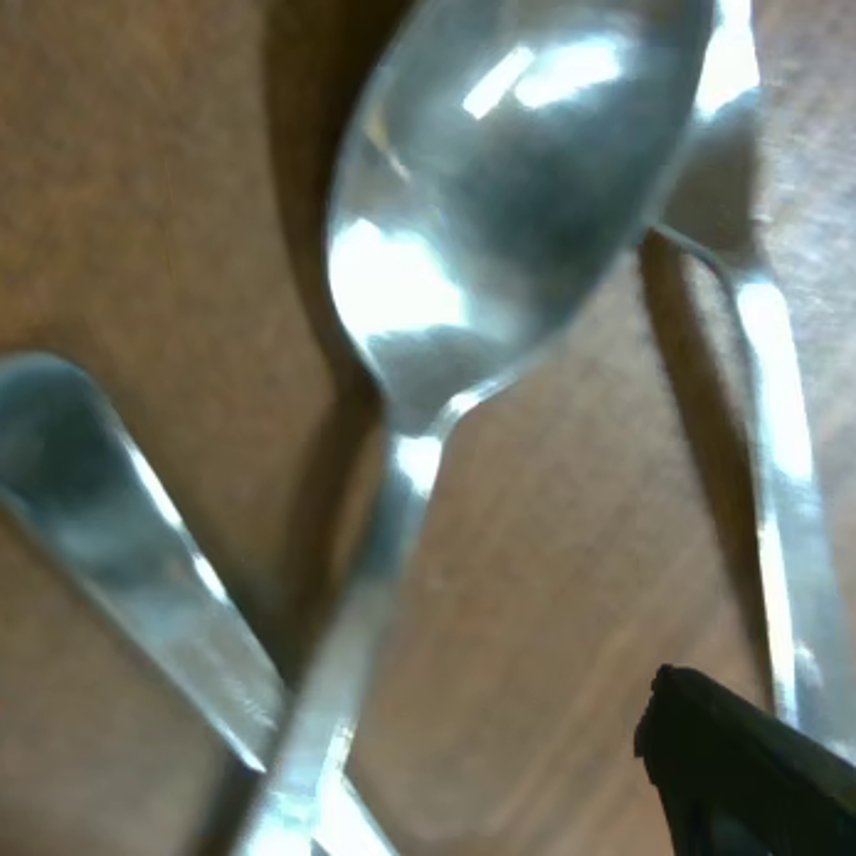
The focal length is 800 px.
Determine the left-right offset of the spoon at pixel (43, 445) from the fingertips.
Options: right 3.6 cm | left 3.6 cm
Answer: left 3.6 cm
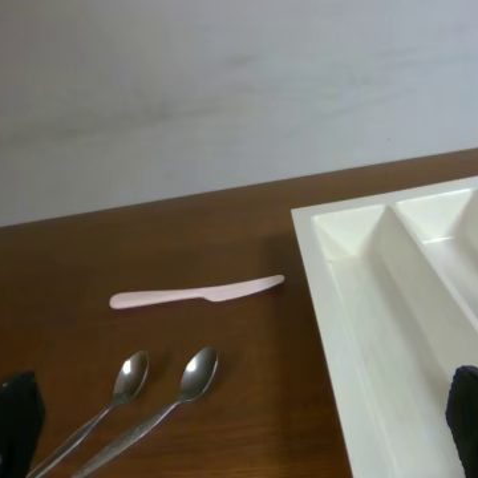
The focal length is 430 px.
Determine the left-right offset of the pale plastic knife from the fingertips.
Options: left 12.1 cm | right 12.1 cm
Answer: left 12.1 cm
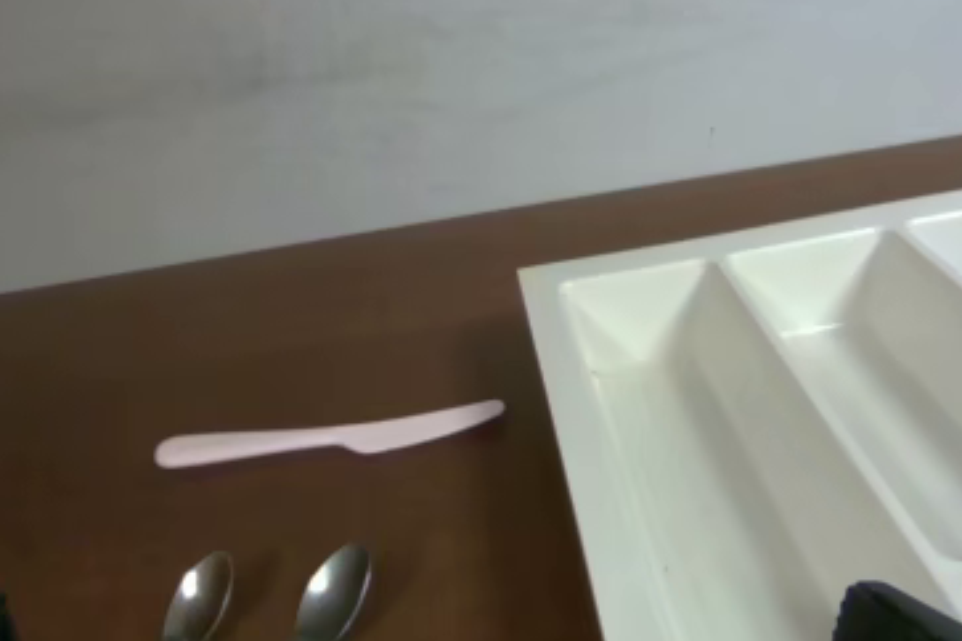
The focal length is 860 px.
Determine the left-right offset of the spoon at pixel (202, 591) from the fingertips.
Options: right 8.9 cm | left 8.9 cm
Answer: left 8.9 cm
